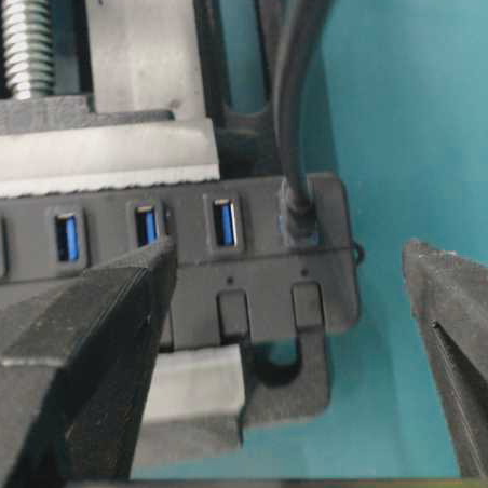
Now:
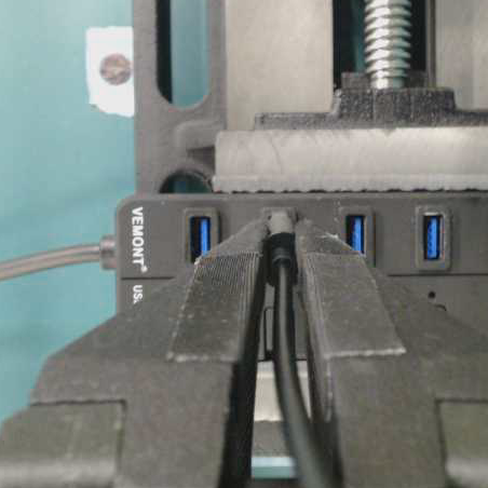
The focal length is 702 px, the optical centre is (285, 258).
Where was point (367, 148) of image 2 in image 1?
out of view
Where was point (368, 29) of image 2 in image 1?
[6, 45]
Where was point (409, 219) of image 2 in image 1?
[41, 223]
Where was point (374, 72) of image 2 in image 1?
[15, 86]
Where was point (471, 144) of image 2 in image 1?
[102, 143]
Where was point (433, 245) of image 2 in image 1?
[71, 247]
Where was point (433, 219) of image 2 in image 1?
[68, 221]
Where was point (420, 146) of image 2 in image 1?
[50, 149]
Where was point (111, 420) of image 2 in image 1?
out of view
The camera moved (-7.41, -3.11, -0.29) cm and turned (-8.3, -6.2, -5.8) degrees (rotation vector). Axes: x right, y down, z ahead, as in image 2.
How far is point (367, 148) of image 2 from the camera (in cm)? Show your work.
Match in image 1: out of view, so can't triangulate
Depth ≈ 18.8 cm
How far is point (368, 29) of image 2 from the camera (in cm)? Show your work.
Match in image 1: (6, 45)
Lens distortion: small
Corrected for the turn = (6, 45) rotated by (8.3, 6.2, 5.8) degrees = (105, -87)
Shift in x = 105 - 368 = -263 px
Pixels from centre = 105 - 285 = -180 px
Depth = (focal length * move right - pixels from centre * move ahead) / shift = (702 * (-7.41) - (-180) * (-0.29)) / (-263) = (-5201.82 - 52.2) / (-263) = -5254.02 / (-263) = 20.0 cm
